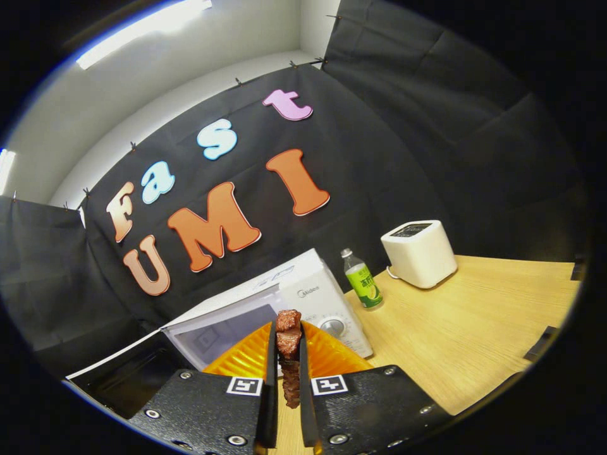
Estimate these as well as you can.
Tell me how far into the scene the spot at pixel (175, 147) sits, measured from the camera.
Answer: 31.1 inches
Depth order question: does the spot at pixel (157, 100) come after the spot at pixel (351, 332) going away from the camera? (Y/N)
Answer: Y
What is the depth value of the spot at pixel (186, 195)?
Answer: 30.2 inches
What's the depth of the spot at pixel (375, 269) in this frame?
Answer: 29.9 inches
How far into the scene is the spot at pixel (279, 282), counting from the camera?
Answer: 12.4 inches
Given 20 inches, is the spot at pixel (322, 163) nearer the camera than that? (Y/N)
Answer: N
